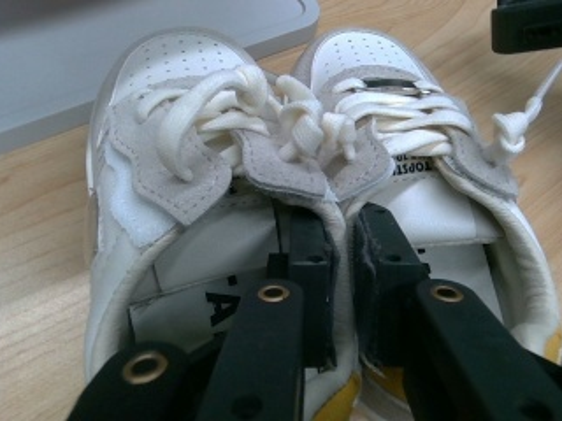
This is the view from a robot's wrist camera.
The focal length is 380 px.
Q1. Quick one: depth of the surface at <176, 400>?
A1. 0.055 m

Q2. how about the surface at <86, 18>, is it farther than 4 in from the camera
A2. yes

